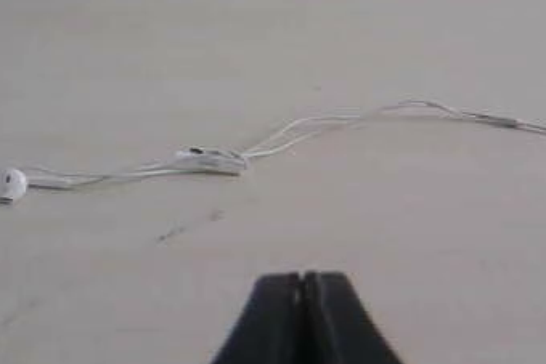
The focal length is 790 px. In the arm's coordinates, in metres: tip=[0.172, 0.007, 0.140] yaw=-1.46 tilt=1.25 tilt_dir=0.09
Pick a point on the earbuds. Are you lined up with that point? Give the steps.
Earbuds: at (12, 183)
Going straight down, the gripper lands: below the picture
Error right in the picture ≈ -0.131 m
Error up in the picture ≈ 0.215 m
Picture right, in the arm's axes = (cos(yaw), sin(yaw)) = (cos(-1.46), sin(-1.46)) = (0.111, -0.994)
Picture up, in the arm's axes = (-sin(yaw), cos(yaw)) = (0.994, 0.111)
Move = error right * picture right + error up * picture up = -0.131 * (0.111, -0.994) + 0.215 * (0.994, 0.111) = (0.199, 0.154) m
Goal = tip + move = (0.172, 0.007) + (0.199, 0.154) = (0.371, 0.161) m
Length of the move = sqrt(0.199^2 + 0.154^2) = 0.252 m
Lined up (within 0.02 m)? 0.252 >= 0.02, so no
